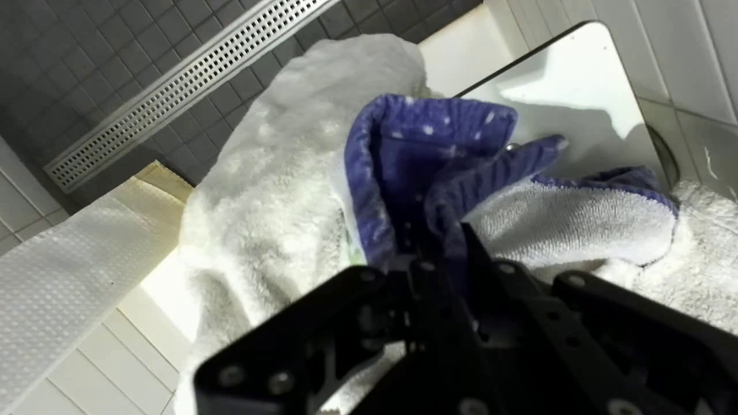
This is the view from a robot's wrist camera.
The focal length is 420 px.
Please tell me whether point column 160, row 225 or the floor drain seen at column 190, row 86 is farther from the camera. floor drain seen at column 190, row 86
So how far away from us is point column 633, row 391 in this picture? Report lengths in centimetres. Number only. 7.4
Tell me the distance between the camera and point column 607, row 61. Report lengths in centimetres. Number only. 28.4
What is the depth value of point column 463, row 398? Report lengths in centimetres. Number only. 7.1
